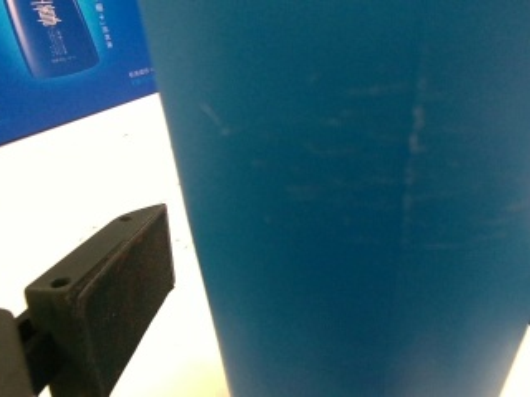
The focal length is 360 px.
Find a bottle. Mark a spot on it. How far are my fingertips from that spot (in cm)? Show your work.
Where the fingertips would meet: pixel (327, 218), depth ≈ 11.2 cm
Bottle: pixel (58, 53), depth ≈ 34.1 cm
Forward = object depth - fingertip depth = 34.1 - 11.2 = 22.9 cm
Right of the fingertips ≈ -23.8 cm
Down from the fingertips ≈ -14.4 cm
Total distance = √(forward² + right² + down²) = √(22.9² + (-23.8)² + (-14.4)²) = 36.0 cm
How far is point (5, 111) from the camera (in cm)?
32.1
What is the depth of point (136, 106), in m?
0.404
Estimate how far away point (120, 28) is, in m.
0.380
